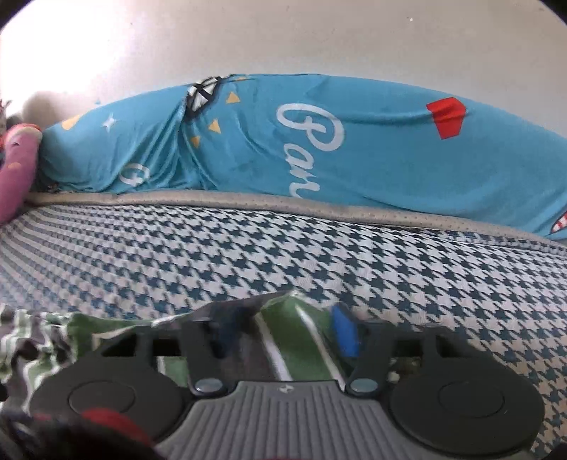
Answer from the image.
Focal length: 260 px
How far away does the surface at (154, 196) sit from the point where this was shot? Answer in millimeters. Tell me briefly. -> Its depth is about 360mm.
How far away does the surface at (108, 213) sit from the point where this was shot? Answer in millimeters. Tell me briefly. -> Its depth is about 339mm.
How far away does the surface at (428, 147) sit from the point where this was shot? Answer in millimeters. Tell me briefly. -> Its depth is about 271mm.
